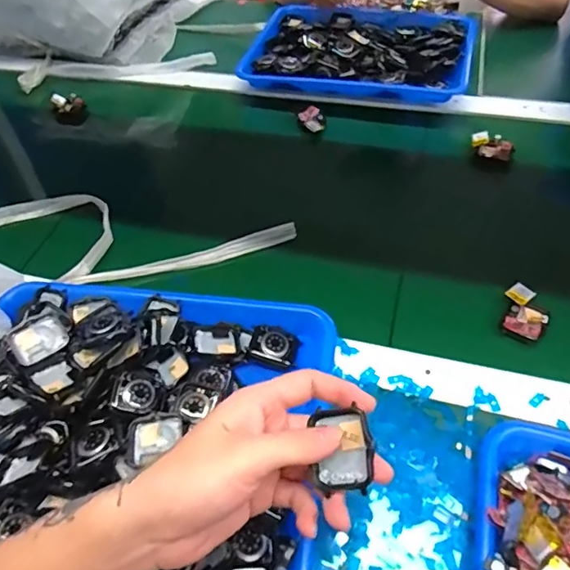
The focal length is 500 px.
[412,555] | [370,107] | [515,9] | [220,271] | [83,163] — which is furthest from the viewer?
[83,163]

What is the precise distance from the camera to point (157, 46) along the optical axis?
0.828m

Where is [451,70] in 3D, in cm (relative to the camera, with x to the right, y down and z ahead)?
(23.2, -29.9, 68.0)

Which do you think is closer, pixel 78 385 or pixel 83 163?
pixel 78 385

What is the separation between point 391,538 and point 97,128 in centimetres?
90.4

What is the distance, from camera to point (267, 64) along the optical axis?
0.716 metres

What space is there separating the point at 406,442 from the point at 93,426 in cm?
25.1

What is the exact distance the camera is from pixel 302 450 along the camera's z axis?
0.894 ft

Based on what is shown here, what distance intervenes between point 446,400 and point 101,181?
103.8 cm

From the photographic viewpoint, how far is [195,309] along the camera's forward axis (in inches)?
18.45

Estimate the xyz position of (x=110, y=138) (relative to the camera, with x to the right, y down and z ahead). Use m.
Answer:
(-0.360, -0.303, 1.016)

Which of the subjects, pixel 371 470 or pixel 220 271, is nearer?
pixel 371 470

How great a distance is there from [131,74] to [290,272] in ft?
1.666

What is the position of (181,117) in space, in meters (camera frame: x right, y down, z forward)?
(-0.201, -0.327, 0.958)

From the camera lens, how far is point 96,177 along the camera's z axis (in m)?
1.186

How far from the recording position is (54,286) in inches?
19.43

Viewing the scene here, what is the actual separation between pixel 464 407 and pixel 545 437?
0.065 metres

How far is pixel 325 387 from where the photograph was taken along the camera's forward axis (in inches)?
12.01

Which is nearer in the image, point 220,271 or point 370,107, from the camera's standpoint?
point 220,271

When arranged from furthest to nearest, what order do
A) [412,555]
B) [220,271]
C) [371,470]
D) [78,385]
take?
[220,271] → [78,385] → [412,555] → [371,470]

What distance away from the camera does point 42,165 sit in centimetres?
108.1

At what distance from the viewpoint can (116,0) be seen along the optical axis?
726mm

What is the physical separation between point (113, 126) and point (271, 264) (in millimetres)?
628
